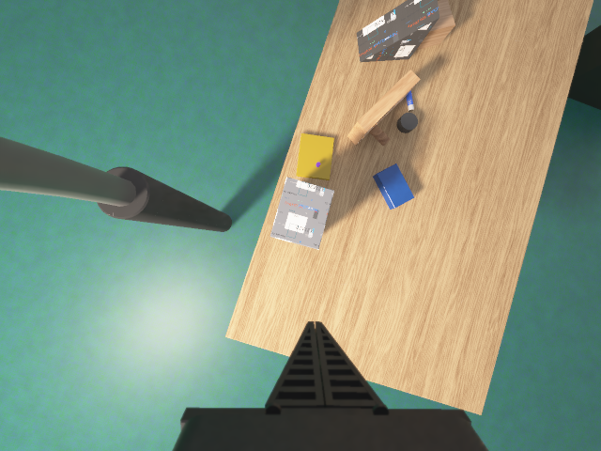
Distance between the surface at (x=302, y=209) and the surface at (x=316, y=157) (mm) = 191
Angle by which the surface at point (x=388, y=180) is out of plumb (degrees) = 89
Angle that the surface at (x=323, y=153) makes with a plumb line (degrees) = 90
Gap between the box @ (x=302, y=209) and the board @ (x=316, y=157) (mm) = 41
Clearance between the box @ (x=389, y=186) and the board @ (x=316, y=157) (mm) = 82
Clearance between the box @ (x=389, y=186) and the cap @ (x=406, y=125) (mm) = 70
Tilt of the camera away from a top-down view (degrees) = 5
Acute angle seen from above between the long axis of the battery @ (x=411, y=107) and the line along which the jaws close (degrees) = 80
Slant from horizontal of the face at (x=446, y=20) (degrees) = 0
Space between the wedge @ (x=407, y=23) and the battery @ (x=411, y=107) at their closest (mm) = 58
